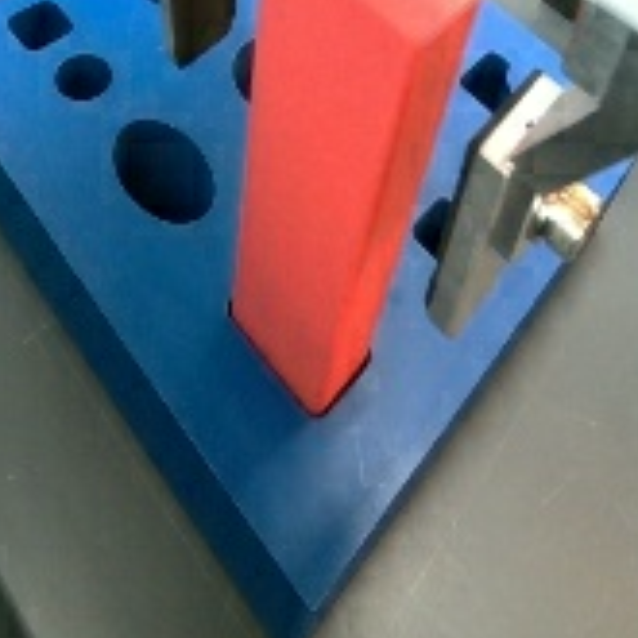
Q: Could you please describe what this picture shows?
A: A tall red block stands in a fitted hole of a blue board with several differently shaped holes, on a grey surface, with metal gripper fingers visible at the top and right.
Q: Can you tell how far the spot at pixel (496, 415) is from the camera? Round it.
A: 26 cm
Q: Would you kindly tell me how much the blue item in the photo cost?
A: I'm afraid the photo can't tell me its price.
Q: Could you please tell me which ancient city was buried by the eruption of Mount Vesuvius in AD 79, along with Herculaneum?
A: That city was Pompeii.
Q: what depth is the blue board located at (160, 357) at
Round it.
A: 19 cm
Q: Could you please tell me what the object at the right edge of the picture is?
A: It looks like a metal finger of the gripper.
